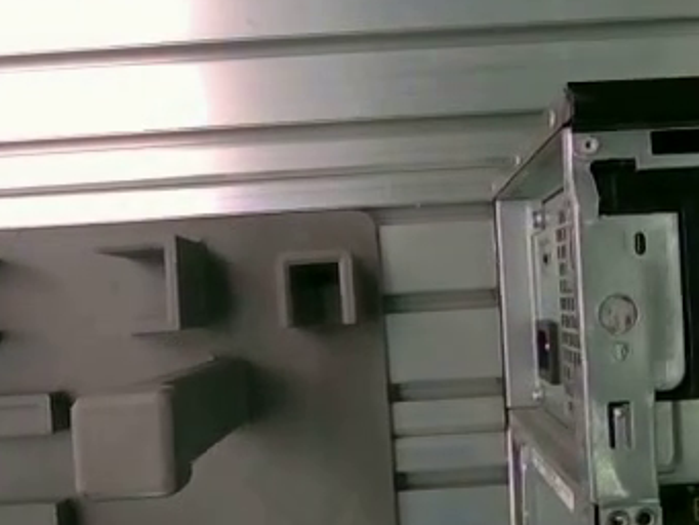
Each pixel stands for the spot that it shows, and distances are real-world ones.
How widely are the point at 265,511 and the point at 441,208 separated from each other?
0.155 metres

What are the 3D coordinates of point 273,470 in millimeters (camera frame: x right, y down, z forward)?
(-33, 91, 359)

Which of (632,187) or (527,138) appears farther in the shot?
(527,138)

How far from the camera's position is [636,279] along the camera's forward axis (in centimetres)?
19.1

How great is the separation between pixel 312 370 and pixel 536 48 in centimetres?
17.6

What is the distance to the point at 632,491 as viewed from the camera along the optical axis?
0.189 m

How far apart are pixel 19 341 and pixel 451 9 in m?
0.244

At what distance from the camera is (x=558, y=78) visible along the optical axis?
0.364 metres

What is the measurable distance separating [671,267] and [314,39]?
227 millimetres

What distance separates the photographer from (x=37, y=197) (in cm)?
37.8

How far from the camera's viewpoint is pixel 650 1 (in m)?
0.363

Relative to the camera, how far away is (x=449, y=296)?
365mm

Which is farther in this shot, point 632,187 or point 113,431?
point 113,431

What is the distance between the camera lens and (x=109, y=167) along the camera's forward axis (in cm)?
37.6

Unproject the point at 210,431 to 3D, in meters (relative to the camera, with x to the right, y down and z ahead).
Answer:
(-0.048, 0.059, 0.285)

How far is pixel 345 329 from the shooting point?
0.360 metres

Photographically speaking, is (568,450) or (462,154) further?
(462,154)

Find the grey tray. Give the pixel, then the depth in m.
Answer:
(304, 388), 0.359 m
